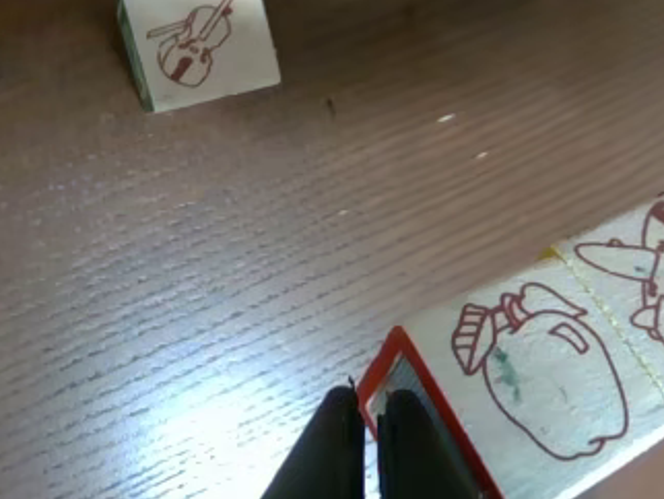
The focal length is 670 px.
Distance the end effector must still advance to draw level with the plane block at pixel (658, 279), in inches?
About 0.7 inches.
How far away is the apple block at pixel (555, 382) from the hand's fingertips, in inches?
About 1.1 inches.
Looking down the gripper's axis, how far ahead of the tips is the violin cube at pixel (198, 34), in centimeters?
About 8.0 centimeters.
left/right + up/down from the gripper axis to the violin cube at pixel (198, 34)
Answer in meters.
Left: 0.039 meters, up: 0.037 meters.
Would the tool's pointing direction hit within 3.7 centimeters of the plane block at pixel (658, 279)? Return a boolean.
False
